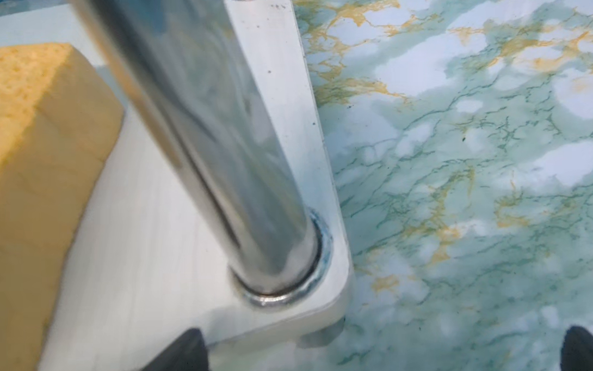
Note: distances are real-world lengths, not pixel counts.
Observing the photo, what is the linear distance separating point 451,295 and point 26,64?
18.1cm

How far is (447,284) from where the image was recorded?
163 millimetres

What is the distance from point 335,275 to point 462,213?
10.0cm

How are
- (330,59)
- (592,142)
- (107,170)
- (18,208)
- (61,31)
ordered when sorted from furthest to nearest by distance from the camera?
(330,59) → (61,31) → (592,142) → (107,170) → (18,208)

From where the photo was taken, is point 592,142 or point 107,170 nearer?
point 107,170

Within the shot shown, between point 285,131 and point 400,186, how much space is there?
8.1 centimetres

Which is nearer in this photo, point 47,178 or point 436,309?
point 47,178

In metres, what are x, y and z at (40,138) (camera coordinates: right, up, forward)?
(-0.073, 0.015, 0.129)

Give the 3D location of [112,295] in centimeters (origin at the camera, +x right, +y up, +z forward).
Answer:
(-5.0, -2.8, 12.5)

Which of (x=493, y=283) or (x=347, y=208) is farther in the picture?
(x=347, y=208)

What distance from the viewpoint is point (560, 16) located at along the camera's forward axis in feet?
0.782

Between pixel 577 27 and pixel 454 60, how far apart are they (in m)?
0.104

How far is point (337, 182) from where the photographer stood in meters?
0.206

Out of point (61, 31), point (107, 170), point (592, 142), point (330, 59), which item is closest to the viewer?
point (107, 170)

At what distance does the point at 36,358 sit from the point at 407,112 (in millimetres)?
189

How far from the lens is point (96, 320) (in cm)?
12.2

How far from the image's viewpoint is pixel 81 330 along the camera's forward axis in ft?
0.399

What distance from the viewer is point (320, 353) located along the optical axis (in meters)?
0.164

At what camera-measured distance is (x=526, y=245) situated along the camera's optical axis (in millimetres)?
161

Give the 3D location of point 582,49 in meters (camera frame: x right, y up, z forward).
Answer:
(0.204, 0.090, 0.216)

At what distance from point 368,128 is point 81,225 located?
0.477 feet

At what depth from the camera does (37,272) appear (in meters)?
0.124

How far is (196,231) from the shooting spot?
13.1cm
